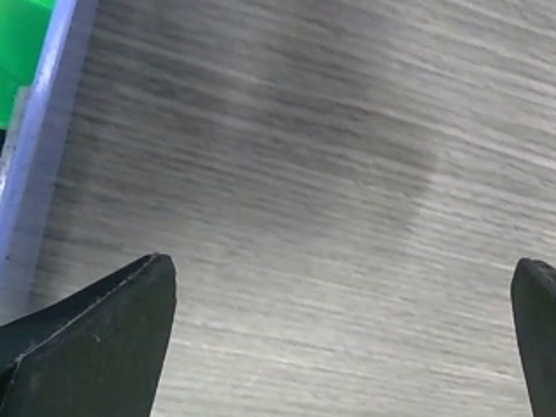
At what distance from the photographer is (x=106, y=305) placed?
119 millimetres

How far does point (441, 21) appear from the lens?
0.559ft

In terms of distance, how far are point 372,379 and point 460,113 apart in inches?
3.22

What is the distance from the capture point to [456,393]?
20.9cm

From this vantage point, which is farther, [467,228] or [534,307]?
[467,228]

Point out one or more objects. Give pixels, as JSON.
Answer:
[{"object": "purple bin", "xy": [65, 0]}]

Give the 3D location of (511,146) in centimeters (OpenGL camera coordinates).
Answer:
(6.5, 1.7, -18.5)

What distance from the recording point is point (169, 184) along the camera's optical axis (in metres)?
0.17

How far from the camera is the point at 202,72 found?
166 mm

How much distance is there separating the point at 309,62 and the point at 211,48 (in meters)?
0.02

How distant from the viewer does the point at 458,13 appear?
170mm

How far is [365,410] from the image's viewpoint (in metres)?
0.20

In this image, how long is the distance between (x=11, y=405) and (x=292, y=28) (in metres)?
0.11

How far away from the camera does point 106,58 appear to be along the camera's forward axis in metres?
0.16

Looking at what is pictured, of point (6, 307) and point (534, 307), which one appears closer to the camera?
point (534, 307)

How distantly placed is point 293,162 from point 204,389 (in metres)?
0.07

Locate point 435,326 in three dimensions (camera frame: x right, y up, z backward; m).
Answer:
(0.047, -0.035, -0.200)

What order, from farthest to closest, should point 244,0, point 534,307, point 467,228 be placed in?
point 467,228 → point 244,0 → point 534,307
